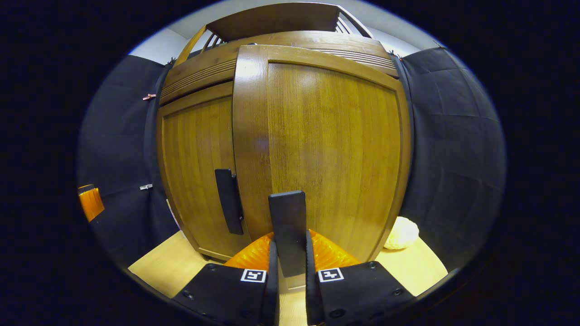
The nearer to the camera, of the point at (x=349, y=173) and the point at (x=343, y=258), is the point at (x=343, y=258).
The camera depth at the point at (x=334, y=131) is 139 millimeters.
From the lens, the point at (x=301, y=81) is about 120 millimeters away.
The point at (x=290, y=100) and the point at (x=290, y=232) sit about 133 millimeters from each other.
The straight-line distance between the point at (x=301, y=81) and the point at (x=334, y=131) is 66 millimeters.
The distance from the point at (x=263, y=171) to the point at (x=343, y=258) is 103 millimeters.
Seen from the camera, the point at (x=263, y=171) lies at a depth of 126 millimeters.
